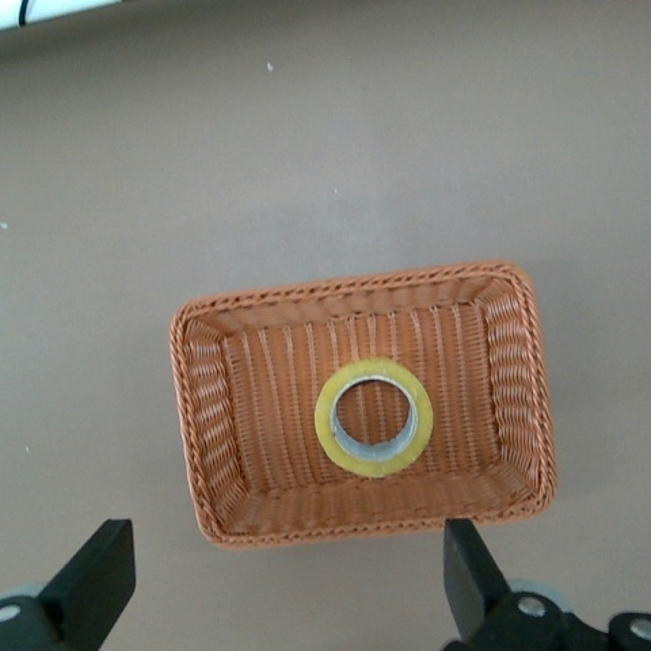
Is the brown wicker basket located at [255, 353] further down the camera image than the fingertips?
No.
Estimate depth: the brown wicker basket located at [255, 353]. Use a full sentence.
The camera sees the brown wicker basket at a depth of 55.2 centimeters.
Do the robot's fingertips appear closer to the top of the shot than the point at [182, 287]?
No.
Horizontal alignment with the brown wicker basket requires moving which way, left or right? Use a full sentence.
With respect to the fingers, the brown wicker basket is located on the left.
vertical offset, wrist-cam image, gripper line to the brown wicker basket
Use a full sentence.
Aligning the fingers with the brown wicker basket, as seen in the wrist camera, takes a vertical move of 0.5 centimeters up.
